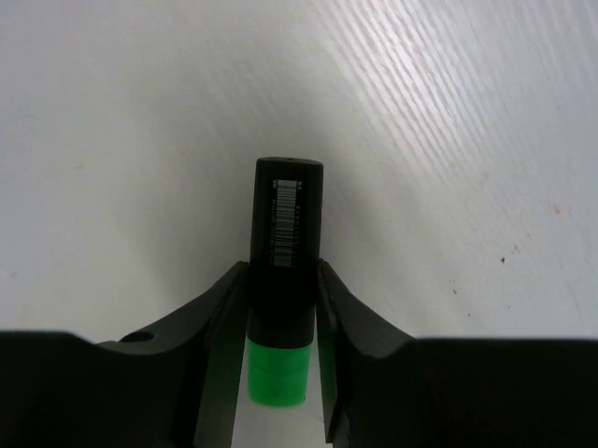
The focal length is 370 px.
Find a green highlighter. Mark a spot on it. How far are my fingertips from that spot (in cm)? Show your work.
Where the fingertips would meet: at (283, 270), depth: about 14.9 cm
Green highlighter: at (287, 191), depth: about 12.9 cm
Ahead = object depth - fingertip depth = 12.9 - 14.9 = -2.0 cm
Right of the fingertips: about 0.2 cm
Down from the fingertips: about -3.0 cm
Straight-line distance = sqrt(ahead^2 + right^2 + down^2) = sqrt((-2.0)^2 + 0.2^2 + (-3.0)^2) = 3.6 cm
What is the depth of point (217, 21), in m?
0.14
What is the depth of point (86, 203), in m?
0.17
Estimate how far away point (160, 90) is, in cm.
15.0
